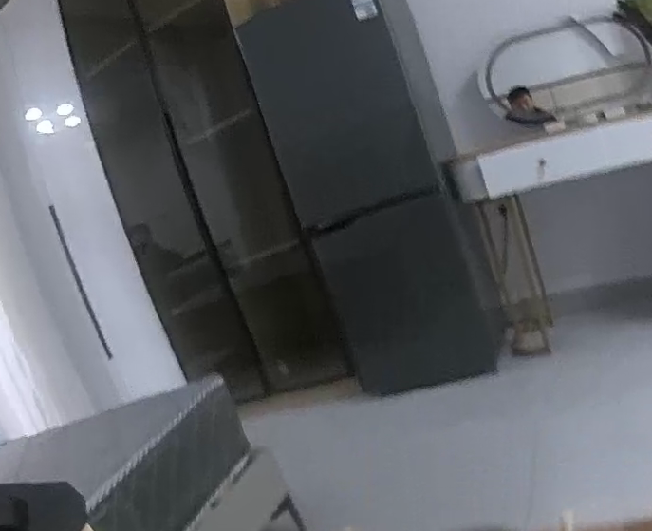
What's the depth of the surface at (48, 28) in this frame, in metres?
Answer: 2.370 m.
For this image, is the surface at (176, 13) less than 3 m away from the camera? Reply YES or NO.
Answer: YES.
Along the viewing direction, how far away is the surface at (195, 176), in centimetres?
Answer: 222.9 cm.
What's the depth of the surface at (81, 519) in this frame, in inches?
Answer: 6.2 in.
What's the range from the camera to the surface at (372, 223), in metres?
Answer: 1.892 m.
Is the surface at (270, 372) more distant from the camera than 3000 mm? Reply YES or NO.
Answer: NO.
